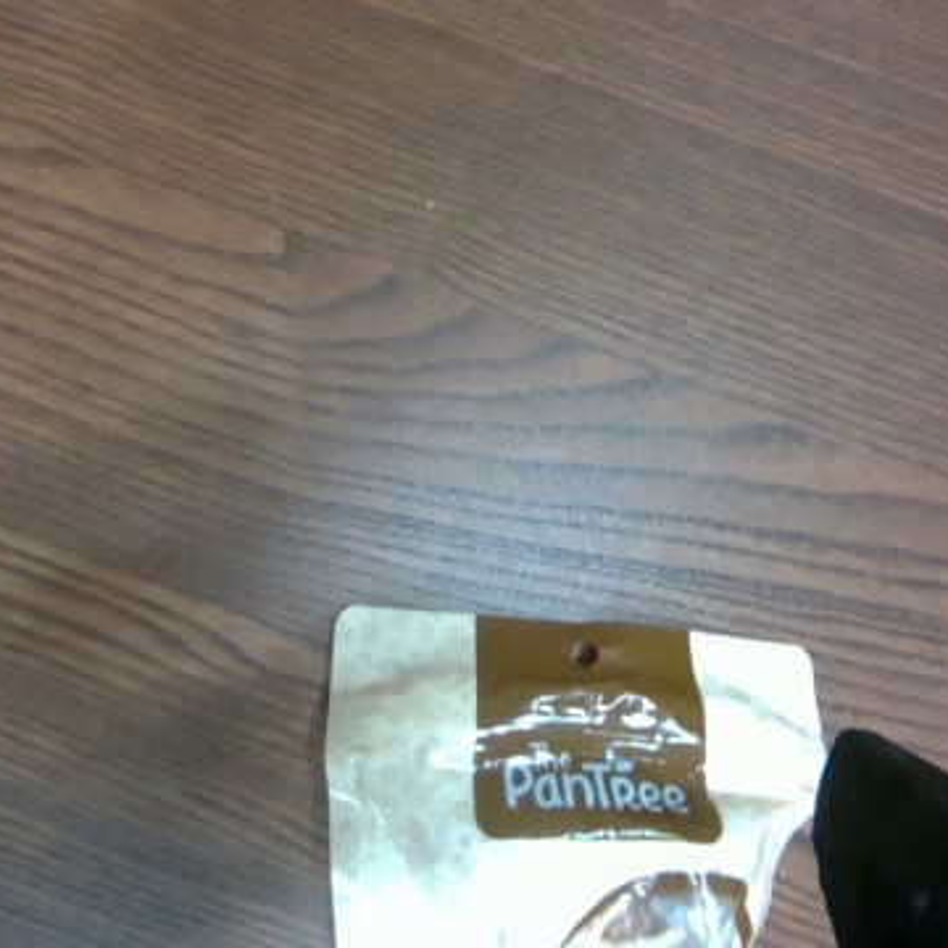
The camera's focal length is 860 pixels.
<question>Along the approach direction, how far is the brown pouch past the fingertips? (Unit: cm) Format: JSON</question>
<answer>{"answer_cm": 11}</answer>
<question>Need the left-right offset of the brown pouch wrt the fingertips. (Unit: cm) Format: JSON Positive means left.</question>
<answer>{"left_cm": -6}</answer>
